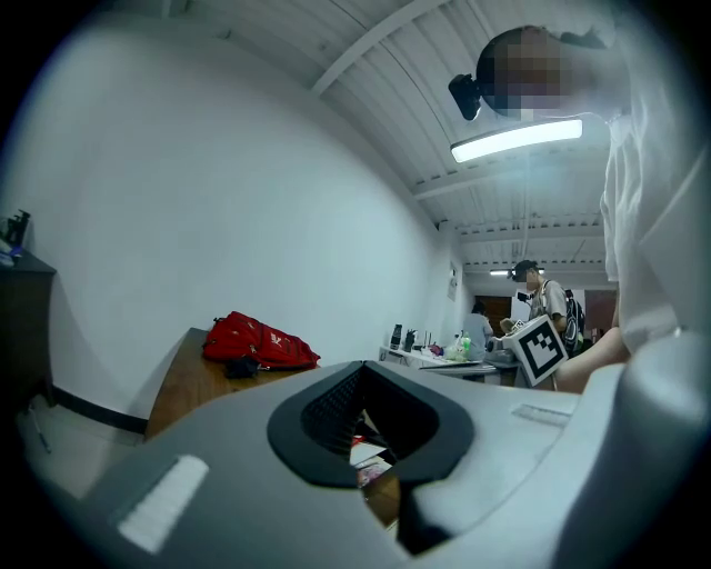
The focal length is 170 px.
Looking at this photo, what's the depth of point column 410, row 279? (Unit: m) The depth is 2.04 m.
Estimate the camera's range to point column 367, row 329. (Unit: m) It's roughly 1.49 m from the lens.
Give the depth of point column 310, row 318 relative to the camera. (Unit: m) Point column 310, row 318 sits about 1.11 m away.
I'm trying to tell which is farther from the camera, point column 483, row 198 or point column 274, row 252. Point column 483, row 198 sits farther back.
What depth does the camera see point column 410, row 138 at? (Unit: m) The camera is 1.45 m from point column 410, row 138.
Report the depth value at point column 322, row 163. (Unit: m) 1.13 m.
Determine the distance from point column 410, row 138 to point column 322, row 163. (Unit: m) Roughly 1.12 m in a straight line.
